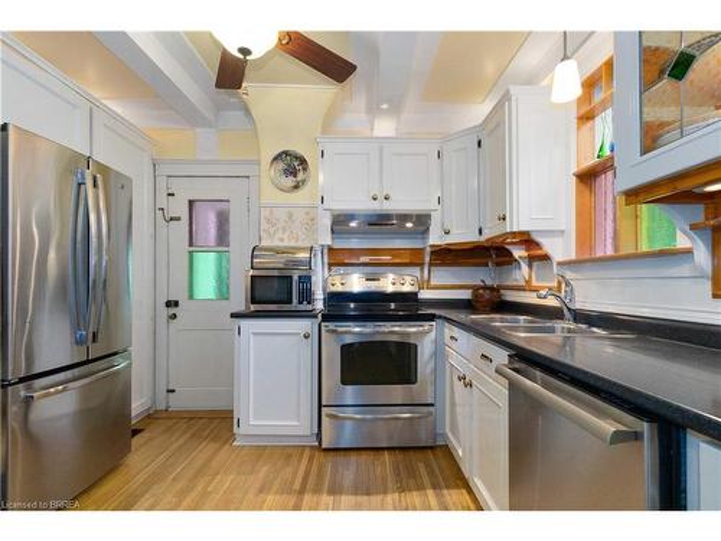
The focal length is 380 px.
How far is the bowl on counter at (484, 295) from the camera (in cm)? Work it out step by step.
Opposite edges: (483, 281), (483, 312)
Actual size ≈ 24.6 cm
Apparent size = 312 - 281 = 31 px
Depth = focal length × actual size / apparent size = 380 × 24.6 / 31 = 301.5 cm
